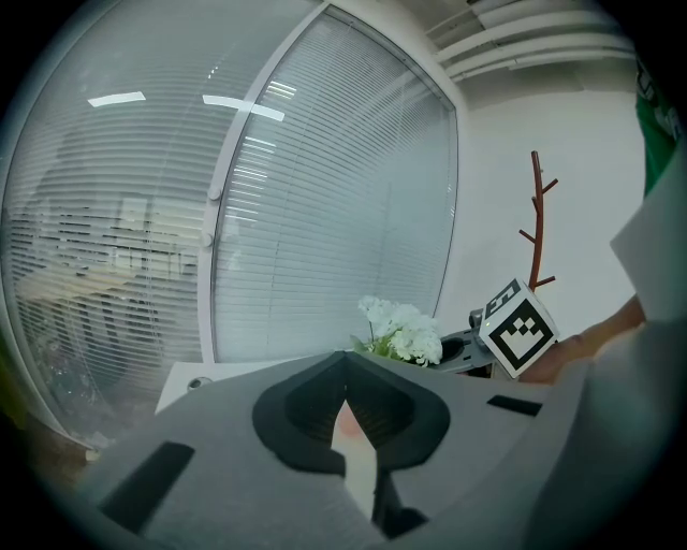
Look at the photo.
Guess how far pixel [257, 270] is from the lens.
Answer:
40.2 centimetres.
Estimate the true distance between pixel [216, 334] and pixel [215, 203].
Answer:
34.0 centimetres.
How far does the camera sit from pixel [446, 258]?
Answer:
89.1 centimetres.
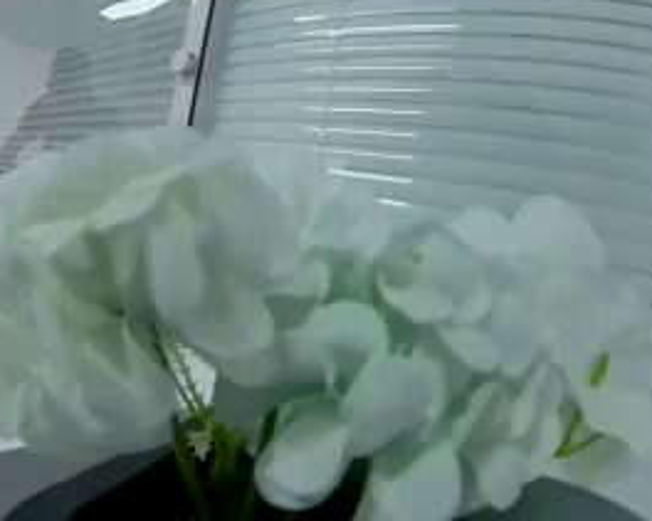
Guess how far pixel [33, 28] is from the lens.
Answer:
59.7 centimetres.
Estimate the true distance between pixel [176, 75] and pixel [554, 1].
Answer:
41.1 centimetres.
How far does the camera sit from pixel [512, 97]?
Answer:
29.6 centimetres.
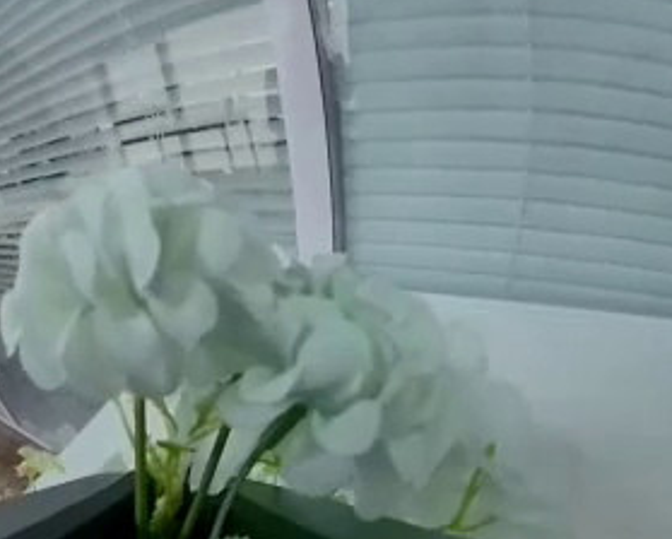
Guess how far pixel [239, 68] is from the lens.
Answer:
28.9 centimetres.
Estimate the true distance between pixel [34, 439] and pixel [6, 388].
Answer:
27.4 centimetres.
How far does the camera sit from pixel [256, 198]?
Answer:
34.6 centimetres.
